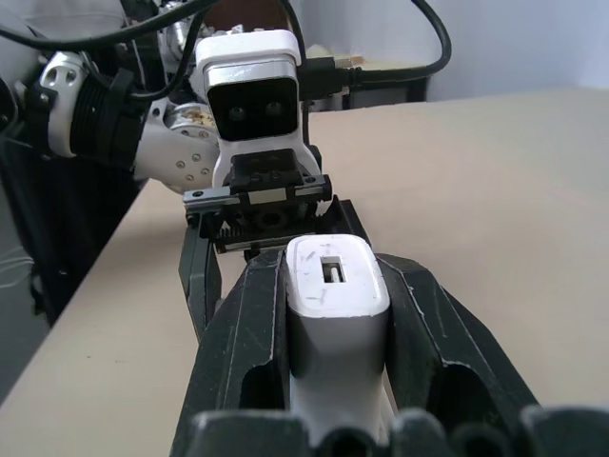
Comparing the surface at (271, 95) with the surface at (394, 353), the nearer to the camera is the surface at (394, 353).
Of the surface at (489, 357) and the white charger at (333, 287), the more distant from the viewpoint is the white charger at (333, 287).
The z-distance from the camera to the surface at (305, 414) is 87 millimeters.
